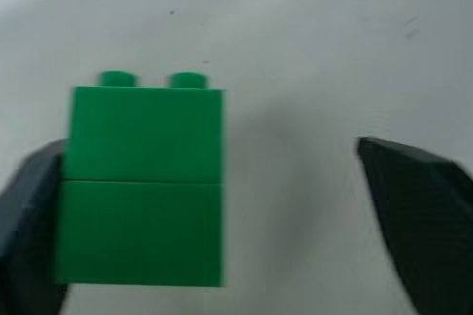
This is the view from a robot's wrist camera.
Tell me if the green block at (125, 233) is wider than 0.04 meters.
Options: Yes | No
No
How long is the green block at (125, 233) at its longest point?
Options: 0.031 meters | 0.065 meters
0.031 meters
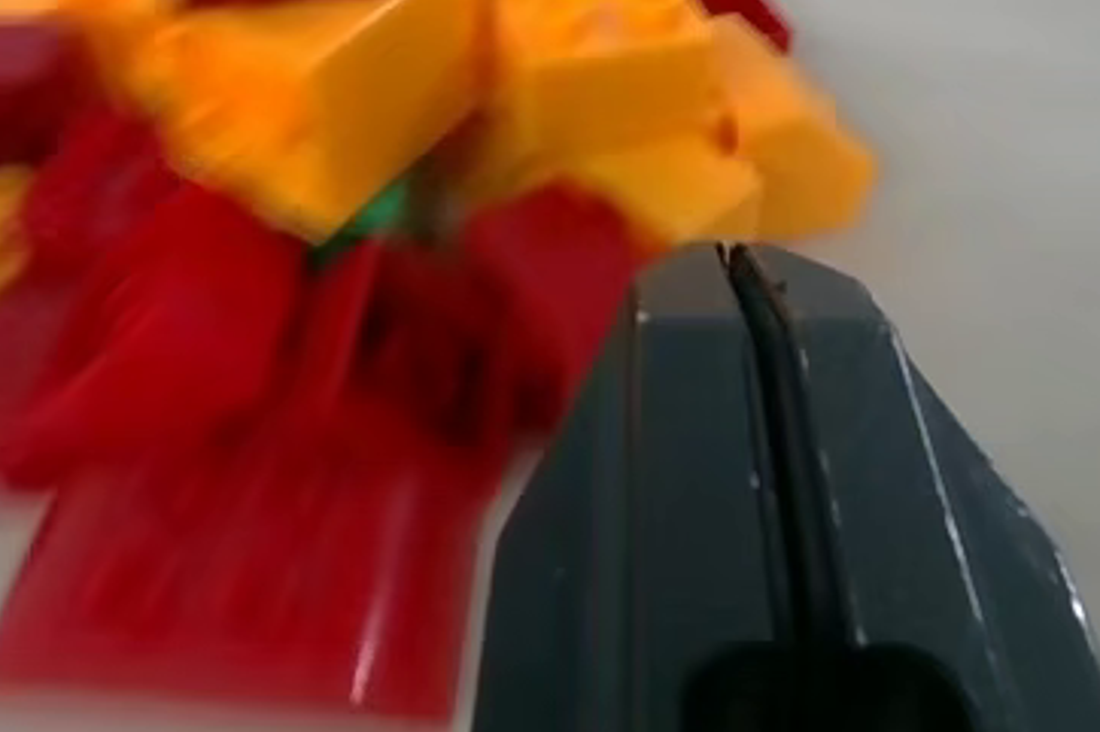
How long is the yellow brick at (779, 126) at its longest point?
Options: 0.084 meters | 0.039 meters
0.039 meters
